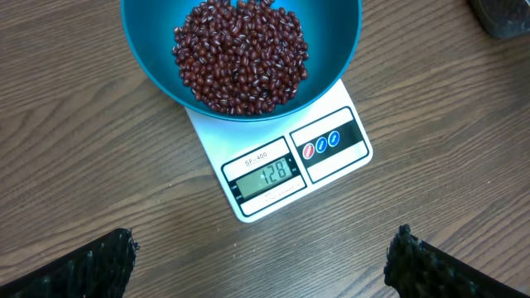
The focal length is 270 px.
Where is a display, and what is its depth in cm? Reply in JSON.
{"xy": [267, 176], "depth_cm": 25.9}
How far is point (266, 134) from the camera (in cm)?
25.9
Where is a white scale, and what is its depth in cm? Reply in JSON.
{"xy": [277, 157], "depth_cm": 26.0}
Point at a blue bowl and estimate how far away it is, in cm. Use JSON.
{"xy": [330, 17], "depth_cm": 22.7}
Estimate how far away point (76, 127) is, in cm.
26.6
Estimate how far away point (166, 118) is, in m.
0.275
